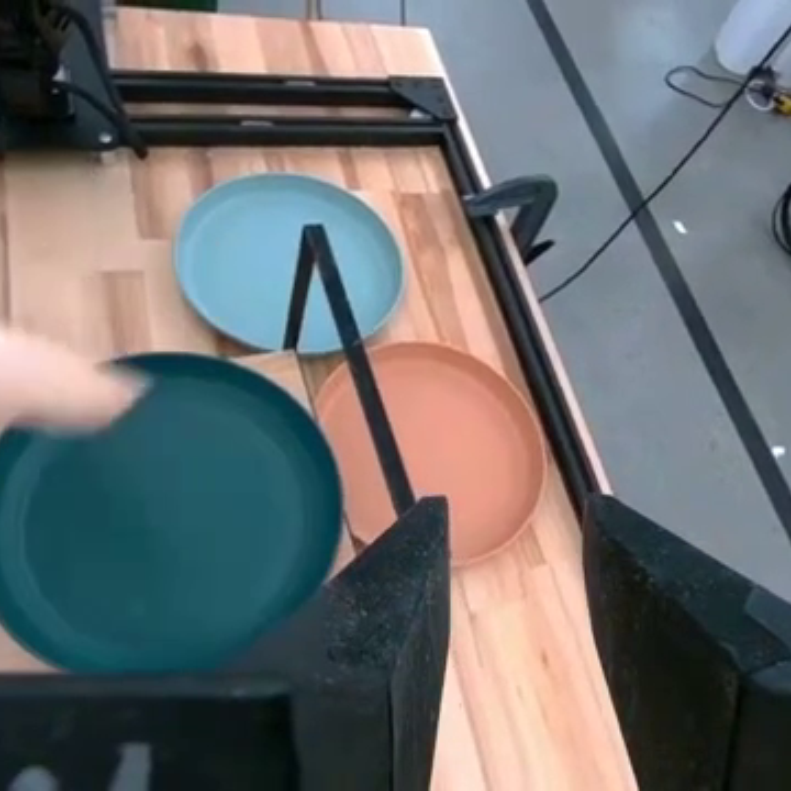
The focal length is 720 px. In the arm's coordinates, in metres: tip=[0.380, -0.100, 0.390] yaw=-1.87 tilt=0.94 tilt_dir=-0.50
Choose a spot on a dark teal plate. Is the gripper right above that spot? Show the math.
Dark teal plate: pixel (157, 524)
Spot straight below the gripper: (296, 761)
Gap right in the image: about -0.098 m
Gap up in the image: about 0.111 m
Image right, in the arm's axes = (cos(yaw), sin(yaw)) = (cos(-1.87), sin(-1.87)) = (-0.295, -0.956)
Image up, in the arm's axes = (-sin(yaw), cos(yaw)) = (0.956, -0.295)
Move = gap right * image right + gap up * image up = -0.098 * (-0.295, -0.956) + 0.111 * (0.956, -0.295) = (0.135, 0.061) m
New position = tip + move = (0.380, -0.100) + (0.135, 0.061) = (0.515, -0.039) m
Length of the move = sqrt(0.135^2 + 0.061^2) = 0.148 m
Lined up (within 0.02 m)? 0.148 >= 0.02, so no
